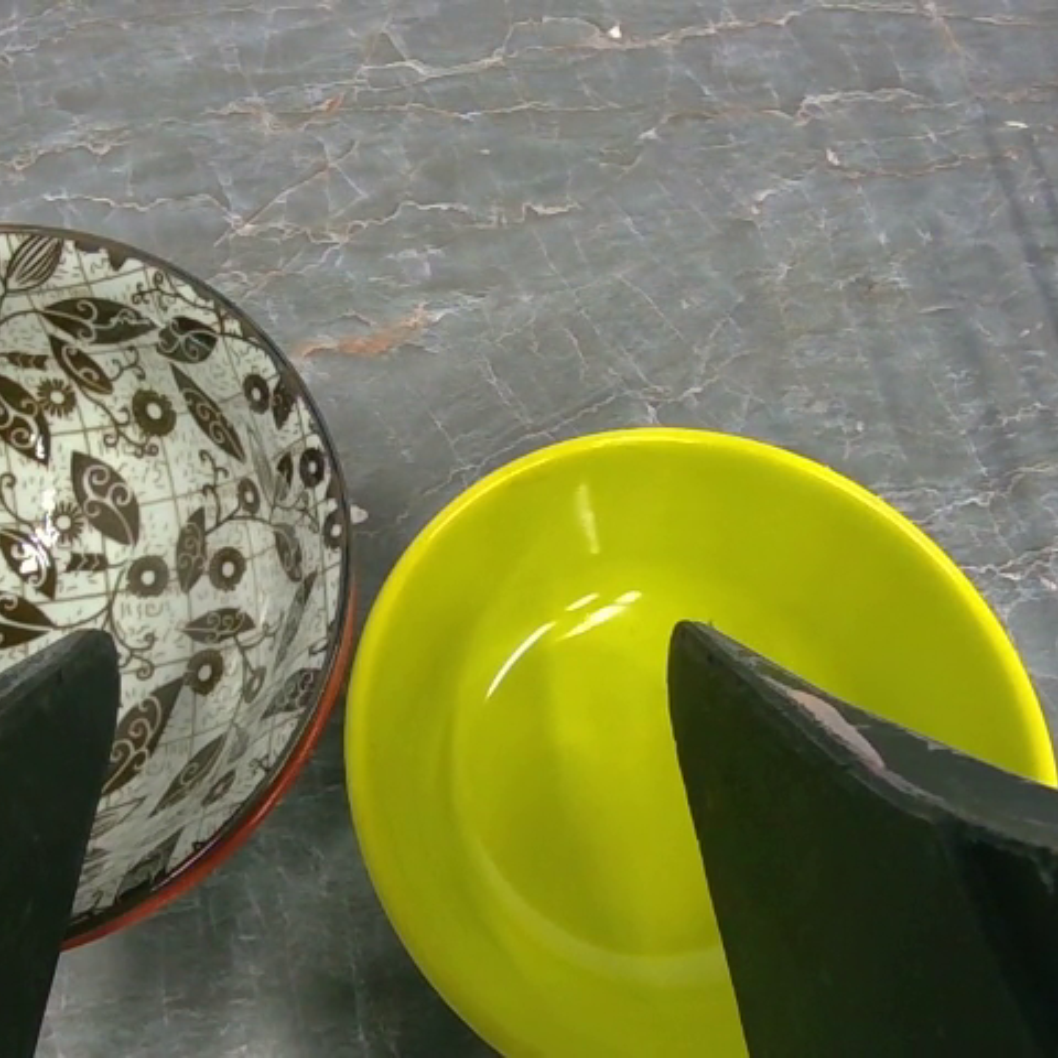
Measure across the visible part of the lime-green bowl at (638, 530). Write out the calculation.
Actual size ≈ 11.1 cm
Edges: (407, 944), (899, 515)
Apparent size = √((899 - 407)² + (944 - 515)²) = 653 px
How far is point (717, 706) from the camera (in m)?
0.126
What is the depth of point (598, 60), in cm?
29.4
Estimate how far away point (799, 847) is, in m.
0.101
